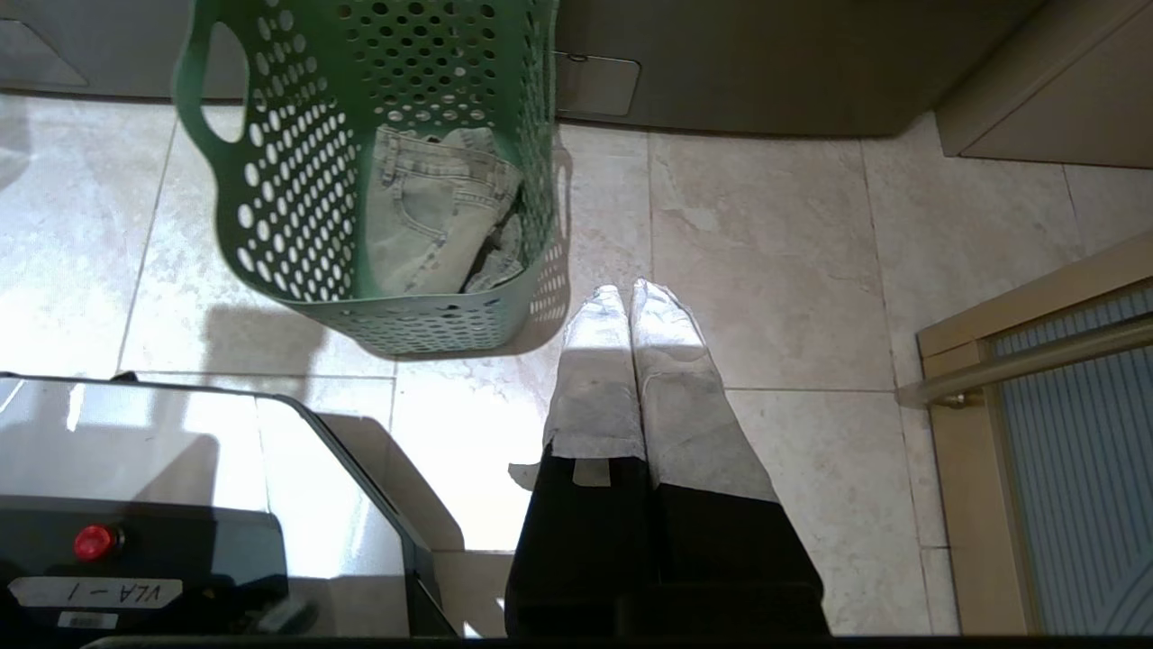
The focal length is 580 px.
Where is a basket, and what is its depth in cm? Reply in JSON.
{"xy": [297, 199], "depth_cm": 60.3}
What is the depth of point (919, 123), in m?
0.921
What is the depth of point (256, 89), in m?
0.529
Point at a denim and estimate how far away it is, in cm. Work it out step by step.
Position in the image: (432, 216)
Edge pixels: (366, 210), (504, 217)
Size in the image = sqrt((504 - 366)^2 + (217 - 210)^2) = 138 px
Real size: about 17.2 cm
Depth = focal length * real size / size in the image = 580 * 17.2 / 138 = 72.3 cm
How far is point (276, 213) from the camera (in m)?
0.551
